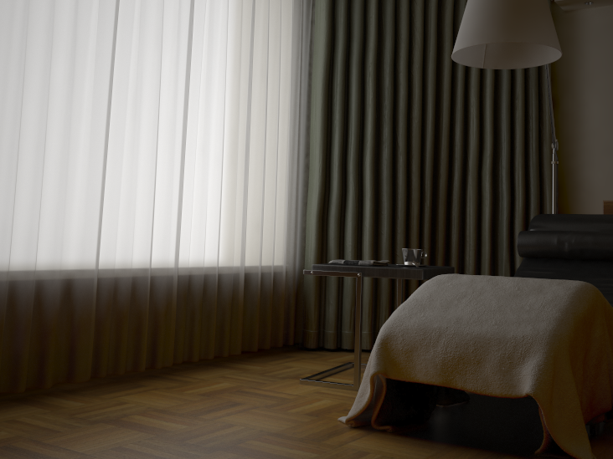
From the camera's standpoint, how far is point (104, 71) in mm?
3073

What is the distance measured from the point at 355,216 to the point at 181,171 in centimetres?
118

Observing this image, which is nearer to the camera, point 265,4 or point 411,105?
point 265,4

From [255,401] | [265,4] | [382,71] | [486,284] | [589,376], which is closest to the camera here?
[589,376]

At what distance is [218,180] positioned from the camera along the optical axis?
12.0 feet

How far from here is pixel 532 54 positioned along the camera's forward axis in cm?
312

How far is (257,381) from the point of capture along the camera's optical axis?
333 cm

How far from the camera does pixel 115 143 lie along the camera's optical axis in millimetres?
3162

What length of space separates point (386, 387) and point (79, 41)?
71.6 inches

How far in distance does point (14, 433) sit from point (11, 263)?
67 cm

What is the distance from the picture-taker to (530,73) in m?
4.48

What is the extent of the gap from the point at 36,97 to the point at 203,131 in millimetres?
908

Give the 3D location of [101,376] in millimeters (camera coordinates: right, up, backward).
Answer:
(-834, -598, -3144)

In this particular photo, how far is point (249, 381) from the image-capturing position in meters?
3.32

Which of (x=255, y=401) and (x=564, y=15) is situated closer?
(x=255, y=401)

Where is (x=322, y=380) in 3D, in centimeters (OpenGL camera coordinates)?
(8, -67, -338)

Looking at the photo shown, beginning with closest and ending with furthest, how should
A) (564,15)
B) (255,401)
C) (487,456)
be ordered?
(487,456) → (255,401) → (564,15)

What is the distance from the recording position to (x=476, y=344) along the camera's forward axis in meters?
2.31

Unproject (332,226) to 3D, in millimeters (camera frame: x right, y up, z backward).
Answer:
(152, 16, -4247)

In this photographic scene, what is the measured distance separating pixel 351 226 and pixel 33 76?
198 centimetres

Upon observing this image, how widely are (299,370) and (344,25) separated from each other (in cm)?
198

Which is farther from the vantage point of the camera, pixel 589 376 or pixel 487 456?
pixel 589 376

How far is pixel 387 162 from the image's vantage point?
4.28m
